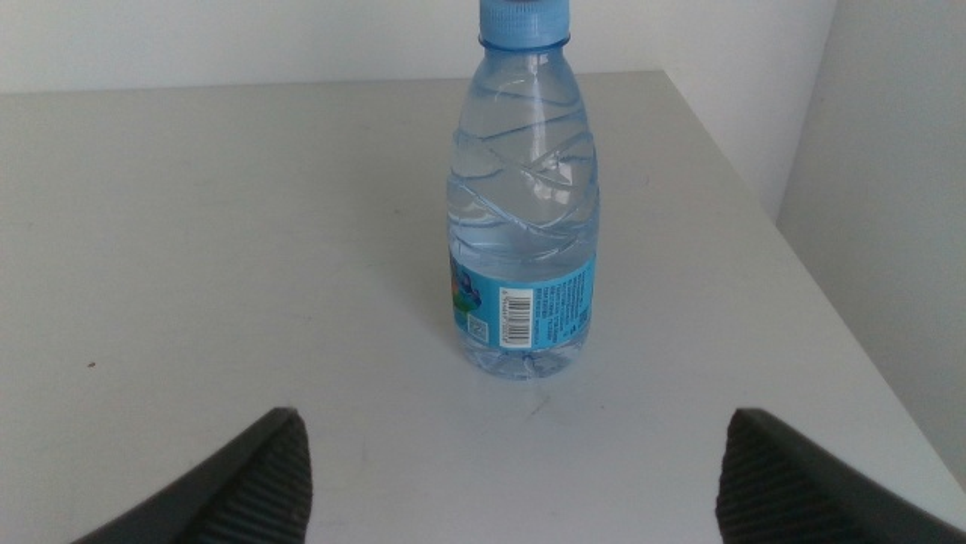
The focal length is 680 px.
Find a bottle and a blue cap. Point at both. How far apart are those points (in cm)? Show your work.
Bottle: at (521, 183), depth ≈ 25.8 cm
Blue cap: at (504, 32), depth ≈ 23.2 cm
Offset in the image plane ≈ 4.8 cm
Depth offset = 25.8 − 23.2 = 2.6 cm
Distance = √(offset in the image plane² + depth offset²) = √(4.8² + 2.6²) = 5.5 cm
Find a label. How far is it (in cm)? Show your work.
Position in the image: (518, 316)
Edges: (453, 303), (589, 303)
Size in the image = 589 − 453 = 136 px
True size ≈ 6.0 cm
Distance = focal length × true size / size in the image = 680 × 6.0 / 136 = 30.0 cm
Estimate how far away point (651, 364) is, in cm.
33.1
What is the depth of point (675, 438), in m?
0.295
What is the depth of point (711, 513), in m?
0.267
